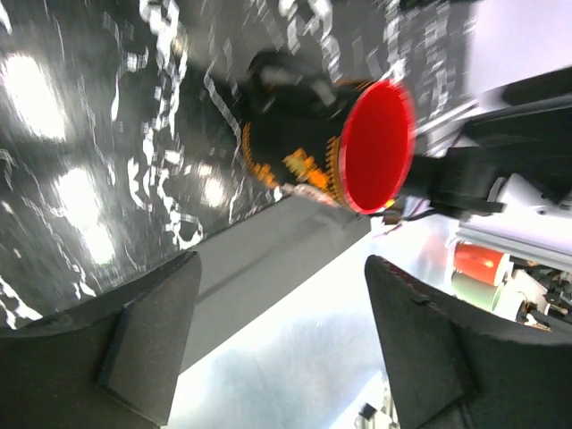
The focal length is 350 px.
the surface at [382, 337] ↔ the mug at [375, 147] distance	0.228 m.
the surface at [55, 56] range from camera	0.204 m.
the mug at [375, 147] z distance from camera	0.323 m.
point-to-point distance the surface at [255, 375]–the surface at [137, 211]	0.255 m.
